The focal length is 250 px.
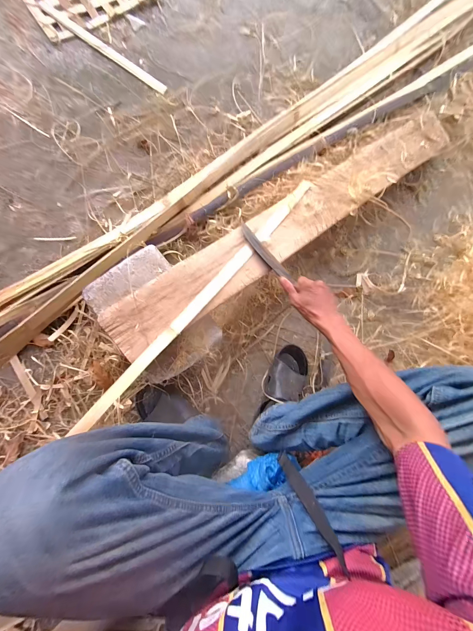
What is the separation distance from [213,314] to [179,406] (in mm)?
243

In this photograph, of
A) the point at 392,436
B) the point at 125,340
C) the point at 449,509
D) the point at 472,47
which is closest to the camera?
the point at 449,509

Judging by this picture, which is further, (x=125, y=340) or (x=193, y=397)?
(x=193, y=397)

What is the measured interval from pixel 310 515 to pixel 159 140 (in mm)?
907

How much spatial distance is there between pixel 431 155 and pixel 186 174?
2.315 feet

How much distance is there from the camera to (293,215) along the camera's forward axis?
0.615 meters

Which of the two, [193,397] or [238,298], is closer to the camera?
[193,397]

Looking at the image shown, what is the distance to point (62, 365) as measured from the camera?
1.947ft

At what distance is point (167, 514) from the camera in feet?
0.903

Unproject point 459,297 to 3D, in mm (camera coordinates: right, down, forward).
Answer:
(628, -50, 695)

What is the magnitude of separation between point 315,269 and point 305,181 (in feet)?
0.764

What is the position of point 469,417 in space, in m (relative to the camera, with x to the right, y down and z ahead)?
(0.333, 0.145, 0.352)

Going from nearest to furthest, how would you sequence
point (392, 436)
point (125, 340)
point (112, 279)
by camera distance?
point (392, 436), point (125, 340), point (112, 279)

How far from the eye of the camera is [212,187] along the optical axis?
0.657 m

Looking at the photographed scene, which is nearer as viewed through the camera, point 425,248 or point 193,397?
point 193,397

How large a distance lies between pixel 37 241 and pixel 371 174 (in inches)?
33.90

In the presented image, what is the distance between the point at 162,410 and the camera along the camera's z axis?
590 mm

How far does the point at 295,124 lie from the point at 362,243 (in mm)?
398

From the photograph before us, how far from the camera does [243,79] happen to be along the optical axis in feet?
2.454

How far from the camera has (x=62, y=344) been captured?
0.618 metres

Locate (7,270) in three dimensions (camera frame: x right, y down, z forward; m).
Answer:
(-0.569, -0.111, 0.628)

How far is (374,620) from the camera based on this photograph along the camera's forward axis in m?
0.187

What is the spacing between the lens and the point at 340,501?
39.1 centimetres
